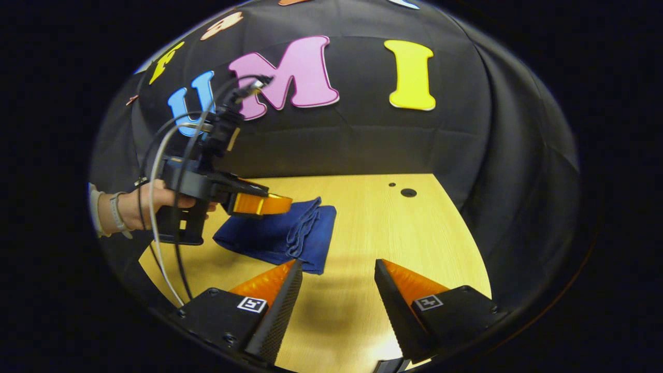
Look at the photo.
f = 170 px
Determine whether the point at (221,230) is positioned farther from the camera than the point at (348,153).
no
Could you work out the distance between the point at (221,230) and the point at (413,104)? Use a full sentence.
The estimated distance from the point at (413,104) to the point at (221,230) is 74.3 centimetres.
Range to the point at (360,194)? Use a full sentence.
The estimated depth of the point at (360,194) from the camera is 55.8 centimetres.
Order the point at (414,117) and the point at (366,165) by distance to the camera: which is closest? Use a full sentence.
In this photo, of the point at (414,117) and the point at (366,165), the one closer to the camera is the point at (414,117).
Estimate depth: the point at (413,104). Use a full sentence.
Looking through the camera, the point at (413,104) is about 42.2 centimetres away.
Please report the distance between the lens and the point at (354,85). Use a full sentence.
From the lens, the point at (354,85) is about 41.2 centimetres away.
